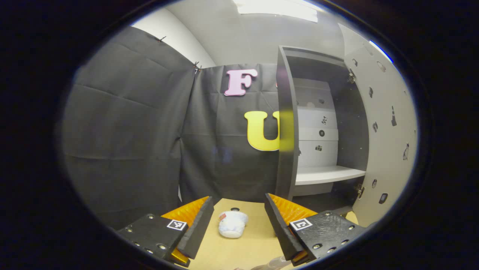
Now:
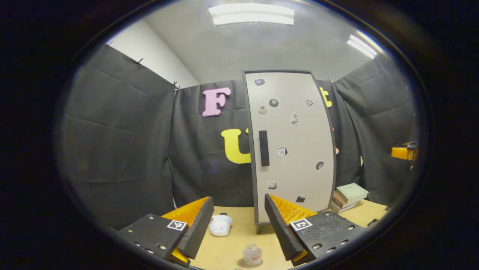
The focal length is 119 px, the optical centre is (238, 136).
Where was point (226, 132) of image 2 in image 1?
[251, 114]
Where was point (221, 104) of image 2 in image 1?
[247, 84]
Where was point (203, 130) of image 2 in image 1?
[224, 110]
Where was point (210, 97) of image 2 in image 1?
[235, 77]
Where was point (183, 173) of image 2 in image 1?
[194, 156]
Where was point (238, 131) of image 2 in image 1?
[264, 114]
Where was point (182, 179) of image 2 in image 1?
[193, 164]
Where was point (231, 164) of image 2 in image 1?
[252, 150]
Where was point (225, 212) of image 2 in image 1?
[237, 207]
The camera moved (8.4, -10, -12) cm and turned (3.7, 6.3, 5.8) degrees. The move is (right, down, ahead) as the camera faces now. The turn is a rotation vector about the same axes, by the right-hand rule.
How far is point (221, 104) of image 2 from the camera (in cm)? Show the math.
Match in image 1: (247, 84)
Lens distortion: too large to triangulate
Estimated depth ≈ 113.7 cm
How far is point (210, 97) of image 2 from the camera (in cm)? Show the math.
Match in image 1: (235, 77)
Lens distortion: too large to triangulate
Estimated depth ≈ 116.6 cm
